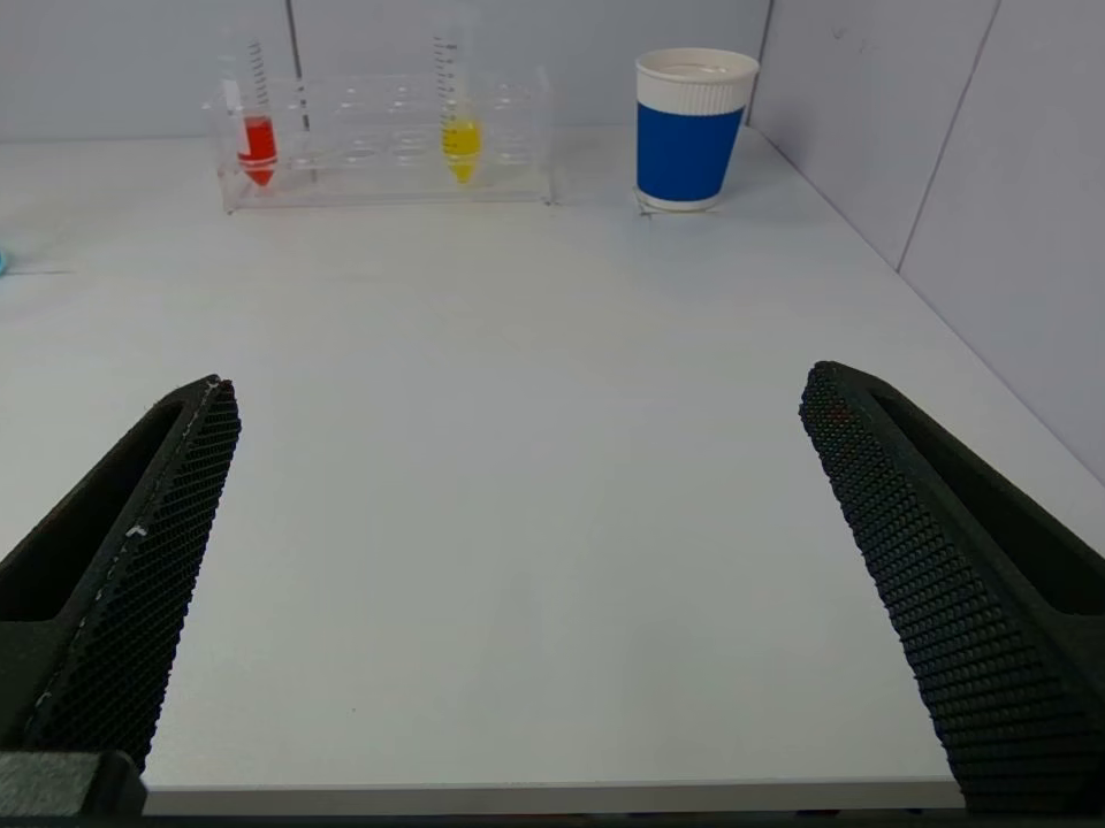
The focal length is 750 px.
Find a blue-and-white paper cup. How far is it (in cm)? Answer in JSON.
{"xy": [694, 82], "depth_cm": 44.8}
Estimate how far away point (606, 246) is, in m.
0.474
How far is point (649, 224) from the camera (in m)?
0.498
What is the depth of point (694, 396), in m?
0.350
